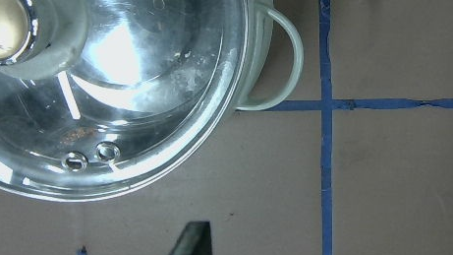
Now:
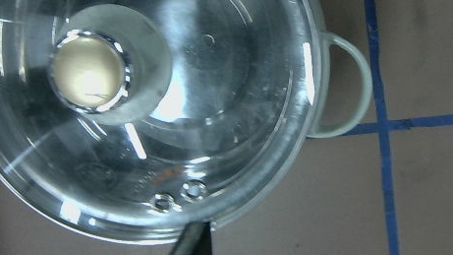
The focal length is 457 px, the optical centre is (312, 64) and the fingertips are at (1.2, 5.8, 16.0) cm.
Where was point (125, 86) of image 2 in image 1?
[31, 40]
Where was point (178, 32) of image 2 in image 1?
out of view
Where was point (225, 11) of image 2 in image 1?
out of view
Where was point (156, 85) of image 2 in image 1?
[70, 41]
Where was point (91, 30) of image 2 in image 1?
out of view
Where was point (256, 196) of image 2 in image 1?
[175, 163]
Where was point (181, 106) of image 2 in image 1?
[116, 65]
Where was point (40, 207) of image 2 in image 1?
out of view
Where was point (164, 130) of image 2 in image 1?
[97, 88]
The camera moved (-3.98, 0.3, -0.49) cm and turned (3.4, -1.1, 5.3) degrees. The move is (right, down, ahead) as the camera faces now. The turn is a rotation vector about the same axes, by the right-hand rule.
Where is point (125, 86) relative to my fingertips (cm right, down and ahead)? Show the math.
Match in image 1: (31, 40)
Lens distortion: small
Without the rotation = (31, 40) rotated by (-3.4, 1.1, -5.3) degrees = (43, 93)
Disparity in x = 43 - 125 = -82 px
Pixels from centre = 43 - 312 = -269 px
Depth = (focal length * move right - pixels from centre * move ahead) / disparity = (457 * (-3.98) - (-269) * (-0.49)) / (-82) = (-1818.86 - 131.81) / (-82) = -1950.67 / (-82) = 23.8 cm
Right of the camera = (x - centre x) * depth / focal length = (125 - 312) * 23.8 / 457 = -9.7 cm
Down from the camera = (y - centre y) * depth / focal length = (86 - 64) * 23.8 / 457 = 1.1 cm
From the fingertips = (right, down, depth) - fingertips = (-9.7, 1.1, 23.8) - (1.2, 5.8, 16.0) = (-10.9, -4.7, 7.8) cm
Between the fingers? no
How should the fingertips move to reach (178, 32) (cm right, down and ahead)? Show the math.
Match in image 1: out of view, so can't triangulate
Depth by eye ≈ 33.3 cm
Right of the camera = (x - centre x) * depth / focal length = (178 - 312) * 33.3 / 457 = -9.8 cm
Down from the camera = (y - centre y) * depth / focal length = (32 - 64) * 33.3 / 457 = -2.3 cm
From the fingertips = (right, down, depth) - fingertips = (-9.8, -2.3, 33.3) - (1.2, 5.8, 16.0) = (-11.0, -8.1, 17.3) cm
Between the fingers? no
